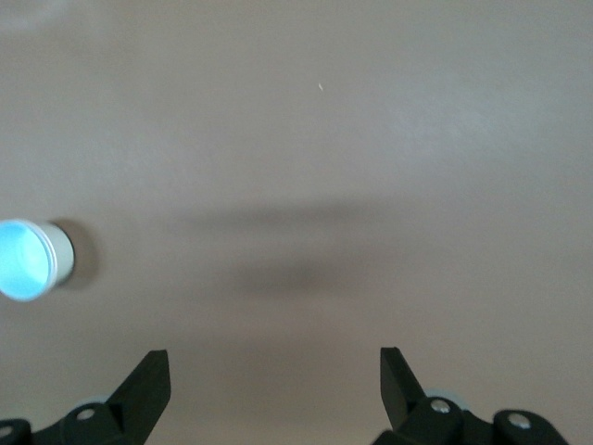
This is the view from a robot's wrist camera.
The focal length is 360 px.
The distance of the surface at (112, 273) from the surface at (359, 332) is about 15.5 inches.
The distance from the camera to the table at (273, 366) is 20.6 inches.
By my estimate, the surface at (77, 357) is 24.0 inches from the camera.
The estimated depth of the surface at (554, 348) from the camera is 17.0 inches.
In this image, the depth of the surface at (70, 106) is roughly 21.0 inches.
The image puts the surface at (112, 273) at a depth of 22.2 inches.
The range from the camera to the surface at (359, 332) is 19.1 inches.
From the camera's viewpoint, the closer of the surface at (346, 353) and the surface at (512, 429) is the surface at (512, 429).
